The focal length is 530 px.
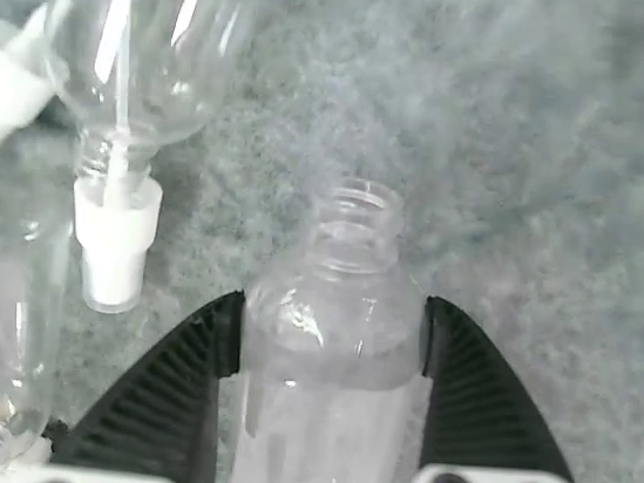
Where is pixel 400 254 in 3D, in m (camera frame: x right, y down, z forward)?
(0.026, 0.004, 0.172)

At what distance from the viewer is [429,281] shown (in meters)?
0.175

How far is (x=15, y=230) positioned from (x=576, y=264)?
17.7cm

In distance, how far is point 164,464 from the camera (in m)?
0.084

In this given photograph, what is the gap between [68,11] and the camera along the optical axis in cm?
13.5

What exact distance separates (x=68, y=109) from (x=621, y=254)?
17.3 centimetres

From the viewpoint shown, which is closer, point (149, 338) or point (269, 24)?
point (269, 24)

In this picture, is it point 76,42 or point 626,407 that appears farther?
point 626,407

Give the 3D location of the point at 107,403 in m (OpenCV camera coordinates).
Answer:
(-0.037, 0.028, 0.093)

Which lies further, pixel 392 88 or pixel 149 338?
pixel 149 338

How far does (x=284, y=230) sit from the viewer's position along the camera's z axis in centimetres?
16.9

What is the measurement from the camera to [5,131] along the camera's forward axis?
0.141 m

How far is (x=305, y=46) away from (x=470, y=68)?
0.046 m

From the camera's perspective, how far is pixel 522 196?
0.161 m

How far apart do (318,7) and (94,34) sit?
5.8cm

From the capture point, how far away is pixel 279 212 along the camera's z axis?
6.54 inches

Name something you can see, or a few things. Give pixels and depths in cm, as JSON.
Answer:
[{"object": "capped bottle", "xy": [137, 27], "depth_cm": 13.6}]

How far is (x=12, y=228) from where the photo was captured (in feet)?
0.538
